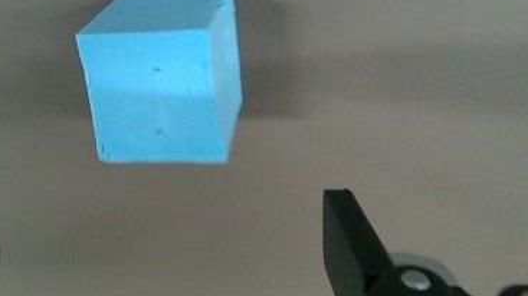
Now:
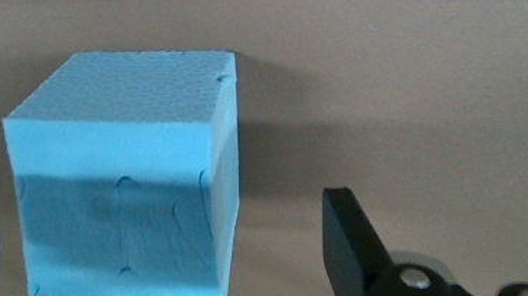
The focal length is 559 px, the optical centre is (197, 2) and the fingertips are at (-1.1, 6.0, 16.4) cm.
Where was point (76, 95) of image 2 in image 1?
[122, 19]
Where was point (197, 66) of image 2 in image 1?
out of view
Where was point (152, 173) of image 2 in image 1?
[174, 64]
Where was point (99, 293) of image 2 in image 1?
[143, 149]
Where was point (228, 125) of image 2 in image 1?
[227, 38]
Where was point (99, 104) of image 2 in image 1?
[137, 23]
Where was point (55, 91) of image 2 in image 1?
[107, 18]
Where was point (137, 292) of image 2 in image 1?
[168, 146]
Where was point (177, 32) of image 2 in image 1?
out of view
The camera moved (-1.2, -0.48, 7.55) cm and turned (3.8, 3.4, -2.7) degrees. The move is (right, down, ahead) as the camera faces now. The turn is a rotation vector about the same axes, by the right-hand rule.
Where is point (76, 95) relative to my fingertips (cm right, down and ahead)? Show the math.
In image 1: (122, 19)
Lens distortion: small
Corrected for the turn = (122, 19) rotated by (-3.8, -3.4, 2.7) degrees = (86, 52)
Parallax in y = 52 - 95 = -43 px
Pixels from centre = 52 - 2 = 50 px
Depth = (focal length · move down - pixels from centre · move ahead) / parallax = (559 · (-0.48) - 50 · 7.55) / (-43) = (-268.32 - 377.5) / (-43) = -645.82 / (-43) = 15.0 cm
Right of the camera = (x - centre x) · depth / focal length = (76 - 197) · 15.0 / 559 = -3.2 cm
Down from the camera = (y - centre y) · depth / focal length = (95 - 2) · 15.0 / 559 = 2.5 cm
Offset = (right, down, depth) - fingertips = (-3.2, 2.5, 15.0) - (-1.1, 6.0, 16.4) = (-2.1, -3.5, -1.4) cm
Between the fingers? no
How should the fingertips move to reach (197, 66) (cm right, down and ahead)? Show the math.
In image 1: out of view, so can't triangulate
Depth by eye ≈ 17.8 cm
Right of the camera = (x - centre x) · depth / focal length = (197 - 197) · 17.8 / 559 = 0.0 cm
Down from the camera = (y - centre y) · depth / focal length = (66 - 2) · 17.8 / 559 = 2.0 cm
Offset = (right, down, depth) - fingertips = (0.0, 2.0, 17.8) - (-1.1, 6.0, 16.4) = (1.1, -4.0, 1.4) cm
Between the fingers? no
